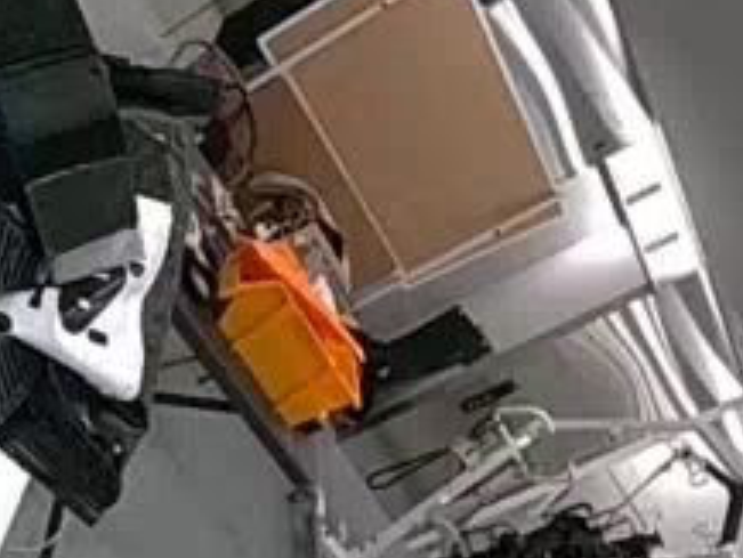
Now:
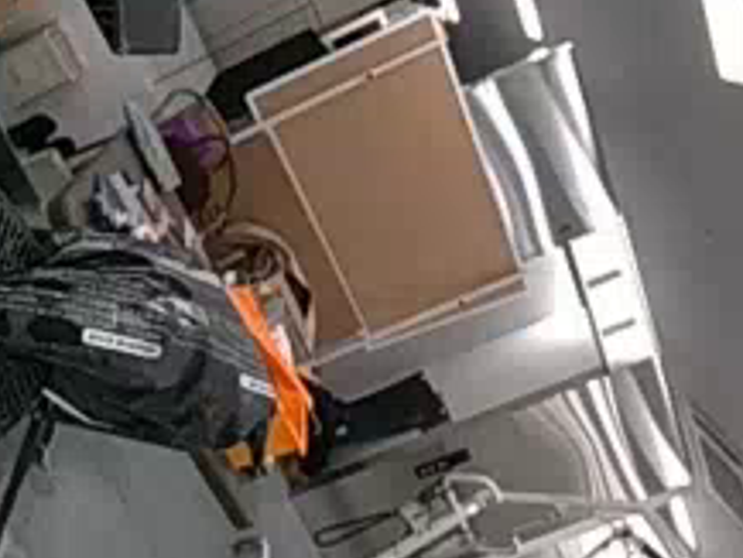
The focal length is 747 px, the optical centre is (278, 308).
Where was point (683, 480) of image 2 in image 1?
[736, 393]
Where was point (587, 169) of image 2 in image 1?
[617, 80]
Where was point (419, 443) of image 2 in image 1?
[461, 378]
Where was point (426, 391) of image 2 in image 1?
[465, 326]
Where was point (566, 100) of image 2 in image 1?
[591, 10]
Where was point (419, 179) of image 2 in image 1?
[444, 109]
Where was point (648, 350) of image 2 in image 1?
[694, 263]
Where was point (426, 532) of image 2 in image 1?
[479, 467]
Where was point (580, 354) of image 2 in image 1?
[622, 273]
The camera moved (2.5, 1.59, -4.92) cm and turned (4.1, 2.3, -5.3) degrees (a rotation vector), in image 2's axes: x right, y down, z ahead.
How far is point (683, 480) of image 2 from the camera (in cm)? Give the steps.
Match in image 1: (736, 393)
Lens distortion: small
Corrected for the turn = (736, 393) rotated by (-4.1, -2.3, 5.3) degrees = (689, 485)
Disparity in x = 689 - 683 = 6 px, too small to triangulate
Depth ≈ 510.5 cm
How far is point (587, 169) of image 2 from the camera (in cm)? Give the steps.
Match in image 1: (617, 80)
Lens distortion: small
Corrected for the turn = (617, 80) rotated by (-4.1, -2.3, 5.3) degrees = (592, 170)
Disparity in x = 592 - 587 = 5 px, too small to triangulate
Depth ≈ 433.1 cm
